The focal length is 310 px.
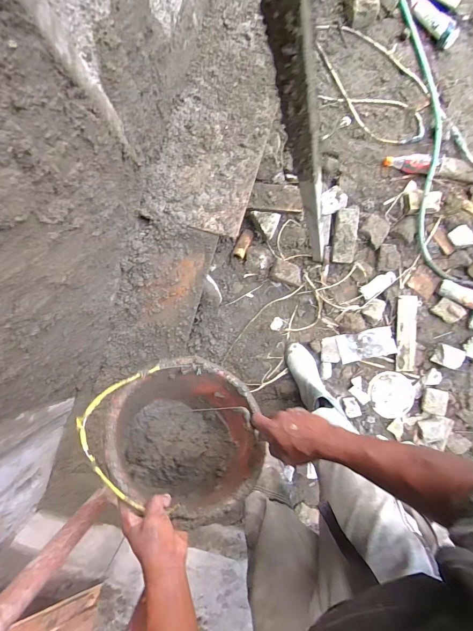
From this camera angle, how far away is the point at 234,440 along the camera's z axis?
2.167ft

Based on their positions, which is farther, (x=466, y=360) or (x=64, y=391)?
(x=466, y=360)

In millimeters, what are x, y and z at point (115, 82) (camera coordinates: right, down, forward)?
(-310, -594, 791)

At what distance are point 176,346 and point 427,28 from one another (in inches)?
69.95

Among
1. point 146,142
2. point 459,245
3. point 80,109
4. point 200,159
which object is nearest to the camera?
point 80,109

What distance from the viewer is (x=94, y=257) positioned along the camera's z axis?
913 millimetres

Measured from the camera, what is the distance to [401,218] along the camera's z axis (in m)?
1.284

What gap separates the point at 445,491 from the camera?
0.365 m

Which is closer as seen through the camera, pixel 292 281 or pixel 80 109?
pixel 80 109

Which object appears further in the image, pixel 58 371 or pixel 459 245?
pixel 459 245

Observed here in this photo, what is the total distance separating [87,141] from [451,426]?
5.111 ft

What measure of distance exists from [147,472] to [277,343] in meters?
0.751

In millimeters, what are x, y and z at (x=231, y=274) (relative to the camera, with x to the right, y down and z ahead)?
(-18, -165, 1241)

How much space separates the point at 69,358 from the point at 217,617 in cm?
85.3

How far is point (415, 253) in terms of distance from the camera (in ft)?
4.178

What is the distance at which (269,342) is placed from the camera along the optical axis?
49.91 inches

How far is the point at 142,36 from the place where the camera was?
0.859 meters

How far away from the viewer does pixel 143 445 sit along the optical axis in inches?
25.31

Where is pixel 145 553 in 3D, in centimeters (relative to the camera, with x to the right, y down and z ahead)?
(-12.1, 31.5, 41.0)

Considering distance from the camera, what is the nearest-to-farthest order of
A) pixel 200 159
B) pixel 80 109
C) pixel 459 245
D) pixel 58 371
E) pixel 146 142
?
pixel 80 109, pixel 58 371, pixel 146 142, pixel 200 159, pixel 459 245

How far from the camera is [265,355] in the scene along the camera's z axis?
4.149ft

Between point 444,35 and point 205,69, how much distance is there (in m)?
1.106

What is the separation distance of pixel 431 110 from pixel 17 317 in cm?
176.1
